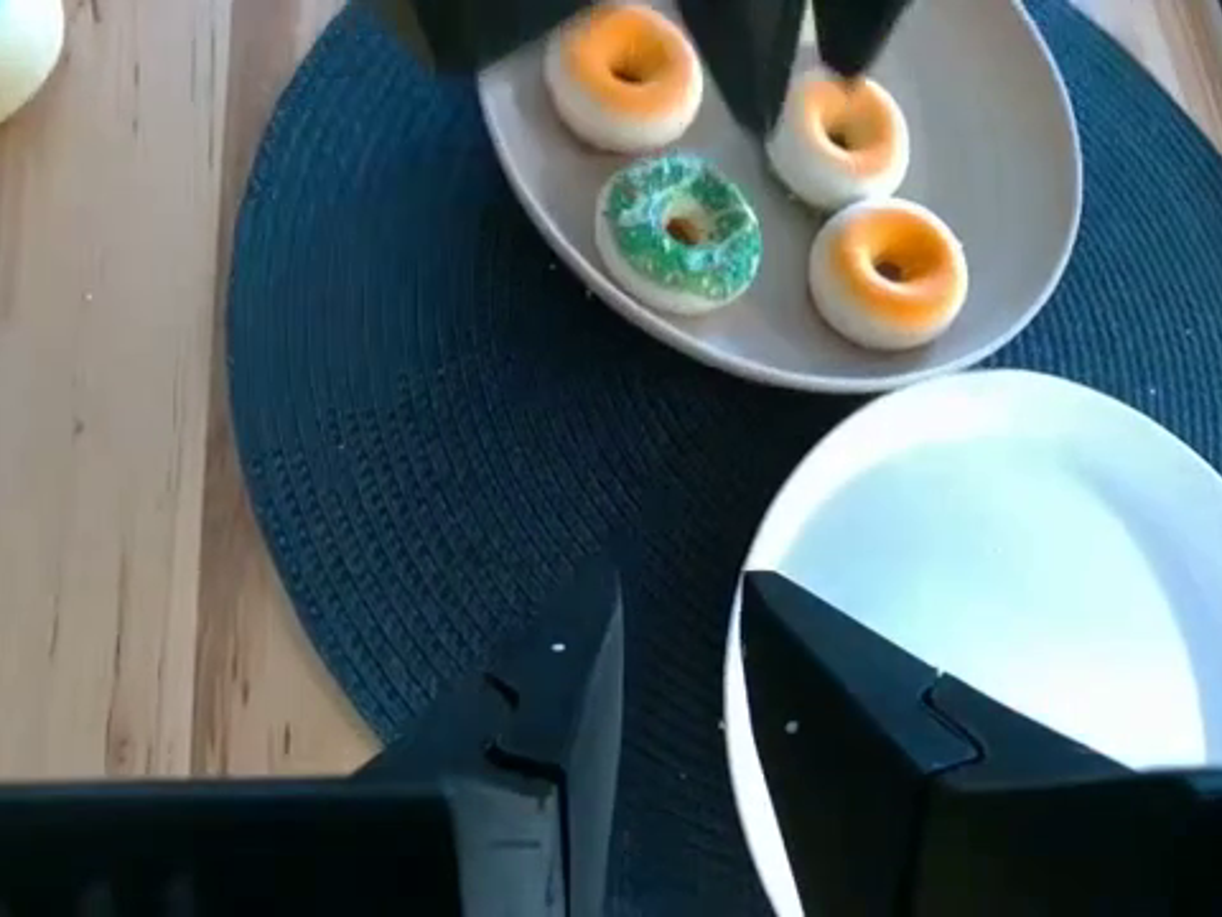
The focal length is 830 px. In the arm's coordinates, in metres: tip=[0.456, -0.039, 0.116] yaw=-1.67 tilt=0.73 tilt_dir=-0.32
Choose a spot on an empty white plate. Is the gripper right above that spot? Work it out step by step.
Empty white plate: pixel (1062, 587)
Spot straight below the gripper: (571, 681)
Gap right in the image: about 0.154 m
Gap up in the image: about 0.031 m
Image right, in the arm's axes = (cos(yaw), sin(yaw)) = (cos(-1.67), sin(-1.67)) = (-0.099, -0.995)
Image up, in the arm's axes = (-sin(yaw), cos(yaw)) = (0.995, -0.099)
Move = gap right * image right + gap up * image up = 0.154 * (-0.099, -0.995) + 0.031 * (0.995, -0.099) = (0.016, -0.156) m
Target = tip + move = (0.456, -0.039) + (0.016, -0.156) = (0.472, -0.195) m
Length of the move = sqrt(0.016^2 + (-0.156)^2) = 0.157 m
Lined up (within 0.02 m)? 0.157 >= 0.02, so no
